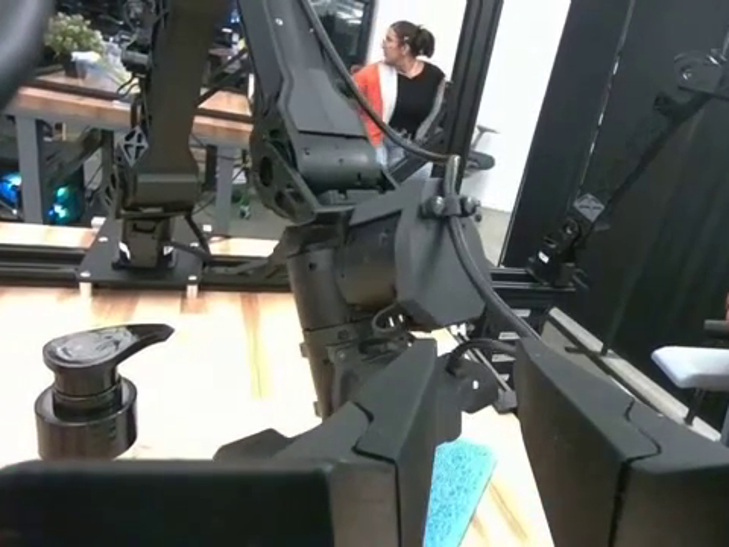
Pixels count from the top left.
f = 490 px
Prompt: In the wrist camera, up or down from the end effector centerline, how far is the blue sponge? Round it.
Response: 24 cm down

Prompt: Along the approach direction, how far must the gripper still advance to reach the blue sponge? Round it.
Response: 25 cm

